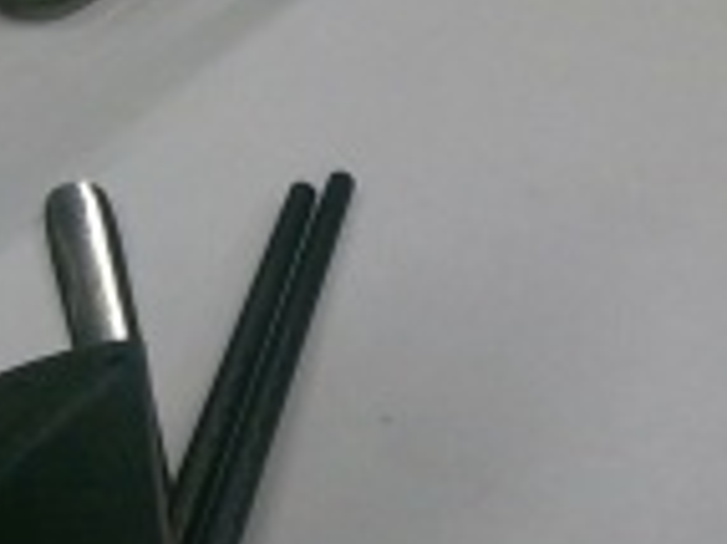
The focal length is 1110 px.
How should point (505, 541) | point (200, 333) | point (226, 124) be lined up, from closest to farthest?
point (505, 541)
point (200, 333)
point (226, 124)

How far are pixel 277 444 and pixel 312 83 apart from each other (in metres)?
0.07

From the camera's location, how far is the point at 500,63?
0.21 meters

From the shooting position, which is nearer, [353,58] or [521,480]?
[521,480]

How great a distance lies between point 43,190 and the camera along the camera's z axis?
0.19 m

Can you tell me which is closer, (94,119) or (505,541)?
(505,541)

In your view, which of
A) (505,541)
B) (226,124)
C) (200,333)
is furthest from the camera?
(226,124)

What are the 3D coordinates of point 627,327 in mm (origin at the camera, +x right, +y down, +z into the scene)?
(42, 9, 169)

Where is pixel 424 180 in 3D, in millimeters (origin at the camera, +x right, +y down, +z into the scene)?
(11, -16, 191)

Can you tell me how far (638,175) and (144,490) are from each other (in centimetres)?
12.6

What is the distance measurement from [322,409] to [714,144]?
86 millimetres

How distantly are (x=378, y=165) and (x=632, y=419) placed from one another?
0.212ft

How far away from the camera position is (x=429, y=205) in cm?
18.8

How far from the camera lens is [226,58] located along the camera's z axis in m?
0.21

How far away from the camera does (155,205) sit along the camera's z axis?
7.51 inches

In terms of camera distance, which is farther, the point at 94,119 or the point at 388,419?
the point at 94,119

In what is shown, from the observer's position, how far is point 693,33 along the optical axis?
0.21 metres

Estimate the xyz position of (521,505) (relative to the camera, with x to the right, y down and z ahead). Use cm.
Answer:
(2.2, 3.2, 15.1)

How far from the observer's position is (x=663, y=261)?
0.18 m

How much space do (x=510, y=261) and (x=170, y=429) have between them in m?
0.06

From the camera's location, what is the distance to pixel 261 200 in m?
0.19

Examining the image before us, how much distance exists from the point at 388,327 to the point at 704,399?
4.9 cm

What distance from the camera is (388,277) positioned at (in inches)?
7.02
